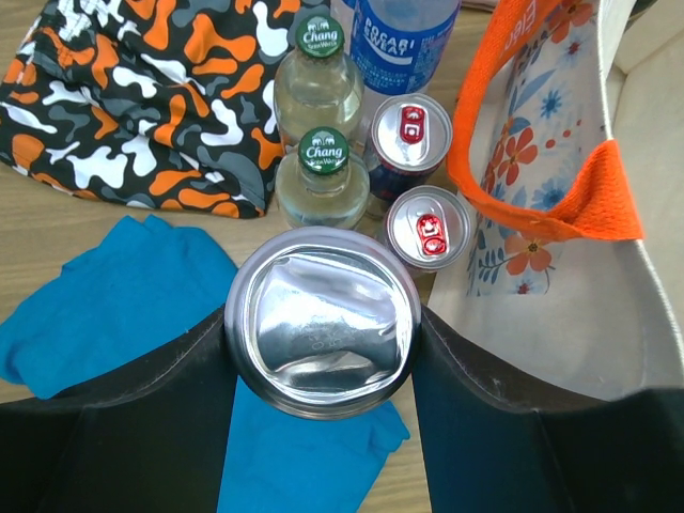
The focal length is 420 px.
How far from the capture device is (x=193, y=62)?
37.5cm

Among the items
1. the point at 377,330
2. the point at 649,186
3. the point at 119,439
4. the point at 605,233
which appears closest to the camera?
the point at 119,439

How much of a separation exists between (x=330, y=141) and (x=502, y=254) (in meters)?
0.143

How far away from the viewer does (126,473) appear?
6.9 cm

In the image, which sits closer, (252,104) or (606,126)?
(606,126)

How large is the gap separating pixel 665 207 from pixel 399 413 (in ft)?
0.910

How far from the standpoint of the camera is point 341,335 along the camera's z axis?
0.118 meters

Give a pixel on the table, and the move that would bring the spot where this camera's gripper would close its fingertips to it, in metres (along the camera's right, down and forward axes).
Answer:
(43,219), offset (-0.263, -0.056, 0.221)

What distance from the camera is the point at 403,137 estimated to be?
10.33 inches

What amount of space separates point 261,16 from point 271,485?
42.2 centimetres

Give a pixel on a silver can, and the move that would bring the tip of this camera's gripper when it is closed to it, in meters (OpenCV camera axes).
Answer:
(321, 299), offset (0.000, -0.008, -0.029)

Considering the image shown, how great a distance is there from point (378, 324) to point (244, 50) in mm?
364

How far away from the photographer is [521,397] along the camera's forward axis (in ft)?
0.230

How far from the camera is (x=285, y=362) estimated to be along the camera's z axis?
11.8 centimetres

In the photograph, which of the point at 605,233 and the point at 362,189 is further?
the point at 362,189

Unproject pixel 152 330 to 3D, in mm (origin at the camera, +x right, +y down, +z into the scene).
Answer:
(-160, 57, 346)

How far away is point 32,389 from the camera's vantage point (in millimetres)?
331

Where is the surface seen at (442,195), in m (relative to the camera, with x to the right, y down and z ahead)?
(0.061, -0.042, 0.261)

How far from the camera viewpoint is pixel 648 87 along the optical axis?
37.7 centimetres

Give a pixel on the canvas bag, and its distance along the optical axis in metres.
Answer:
(566,321), 0.213 metres
